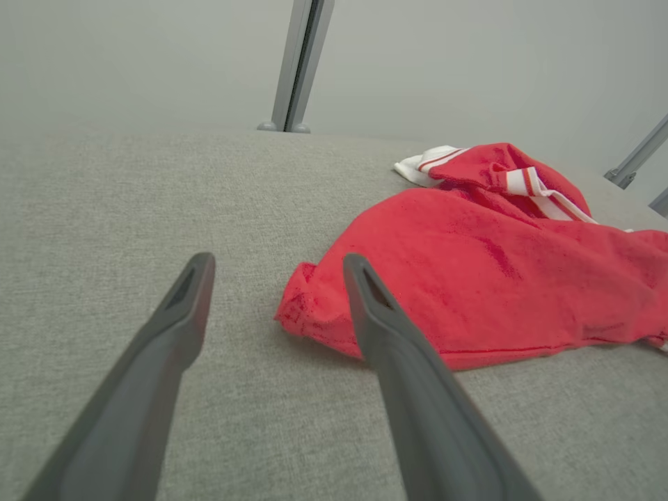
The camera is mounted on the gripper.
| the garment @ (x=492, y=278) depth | 20.8 centimeters. |
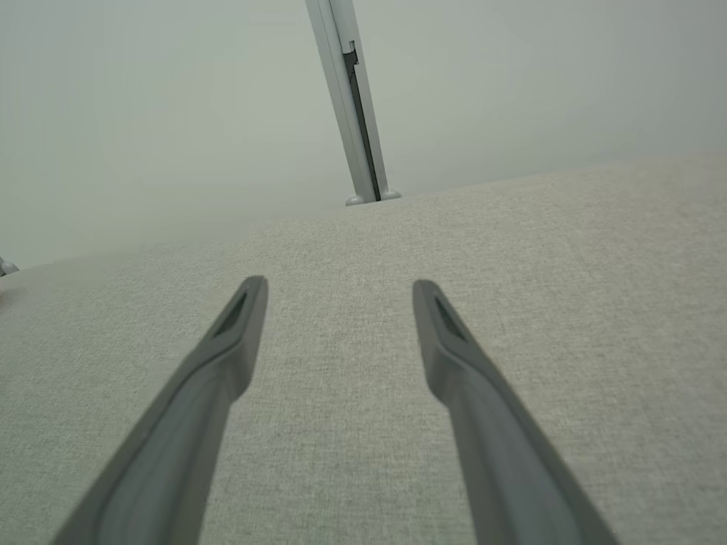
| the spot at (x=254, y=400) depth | 21.9 centimeters. |
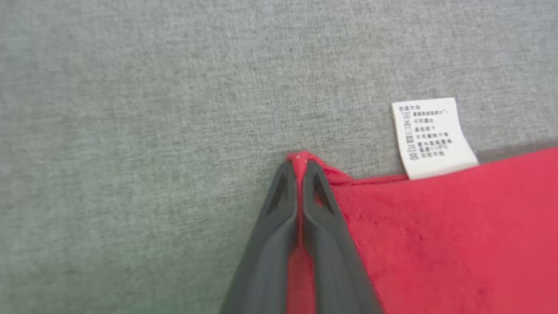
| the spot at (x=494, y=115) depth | 10.4 centimeters. |
